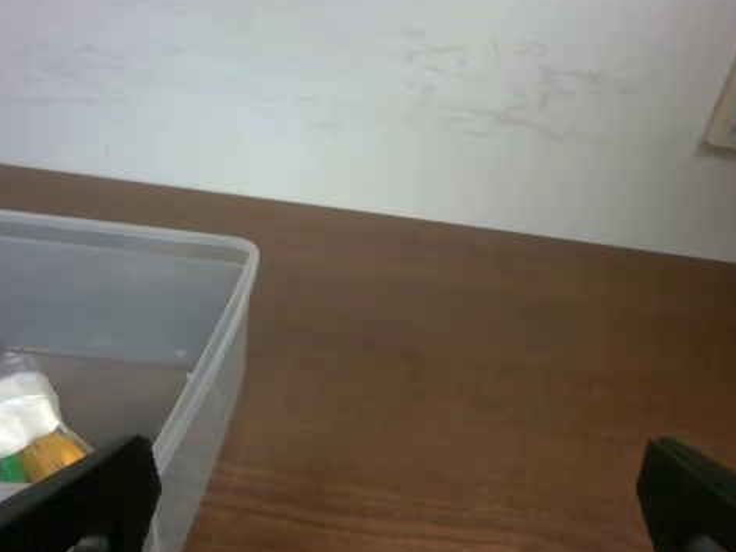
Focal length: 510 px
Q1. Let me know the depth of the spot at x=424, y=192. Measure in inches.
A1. 24.0

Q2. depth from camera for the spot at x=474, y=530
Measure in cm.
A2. 27.4

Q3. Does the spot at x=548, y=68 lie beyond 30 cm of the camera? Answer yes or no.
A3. Yes

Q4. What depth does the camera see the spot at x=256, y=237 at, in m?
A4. 0.544

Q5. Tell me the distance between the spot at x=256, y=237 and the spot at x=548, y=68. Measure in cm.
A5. 35.7

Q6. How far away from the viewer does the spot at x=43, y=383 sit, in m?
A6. 0.290

